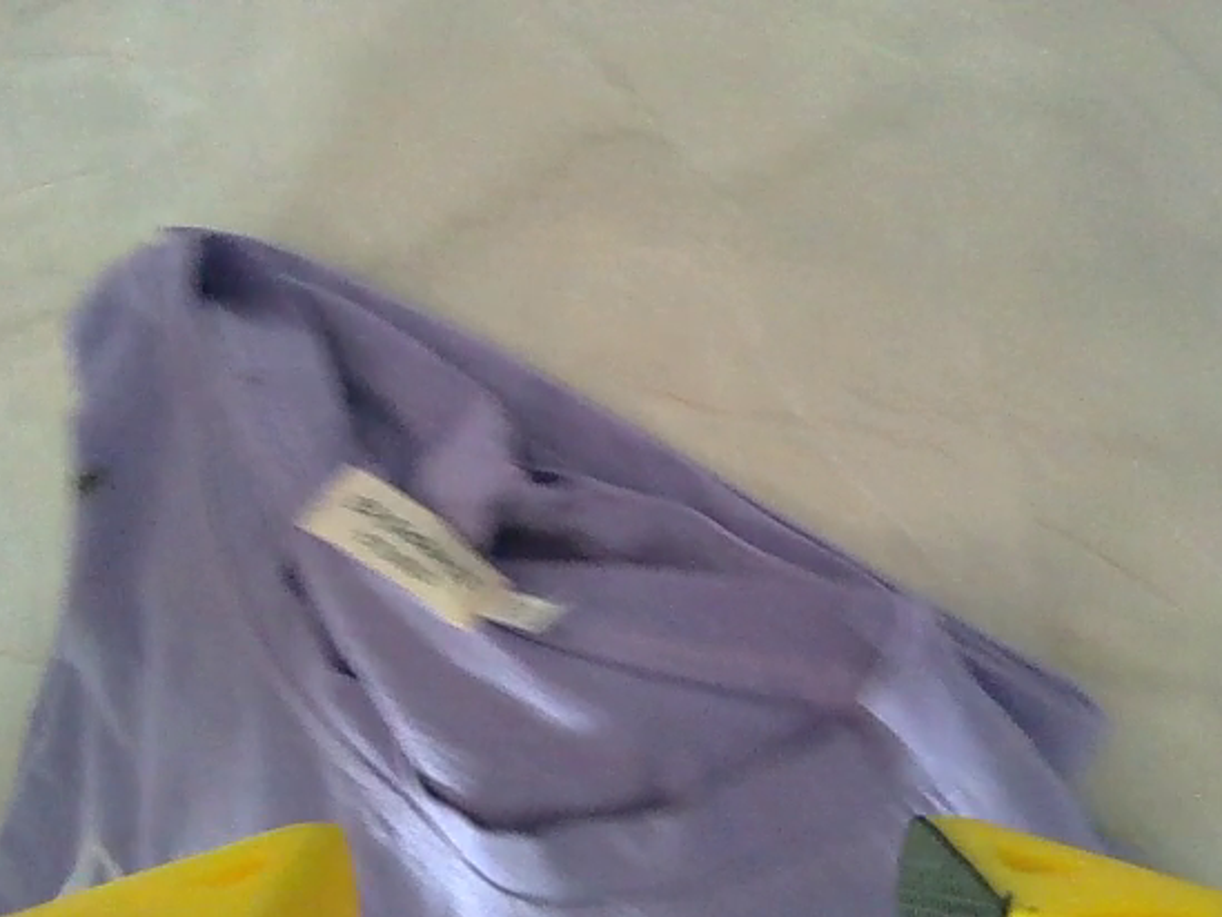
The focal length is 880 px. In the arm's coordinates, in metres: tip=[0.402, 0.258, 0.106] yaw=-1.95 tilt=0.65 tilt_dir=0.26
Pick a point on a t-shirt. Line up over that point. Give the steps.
T-shirt: at (626, 806)
Where the gripper would land: (800, 739)
Error right in the image ≈ -0.033 m
Error up in the image ≈ -0.014 m
Image right, in the arm's axes = (cos(yaw), sin(yaw)) = (cos(-1.95), sin(-1.95)) = (-0.370, -0.929)
Image up, in the arm's axes = (-sin(yaw), cos(yaw)) = (0.929, -0.370)
Move = error right × image right + error up × image up = -0.033 × (-0.370, -0.929) + (-0.014) × (0.929, -0.370) = (-0.001, 0.036) m
New position = tip + move = (0.402, 0.258) + (-0.001, 0.036) = (0.401, 0.294) m
Distance to move = √((-0.001)² + 0.036²) = 0.036 m
Lined up to begin with (within 0.02 m)? 0.036 ≥ 0.02, so no
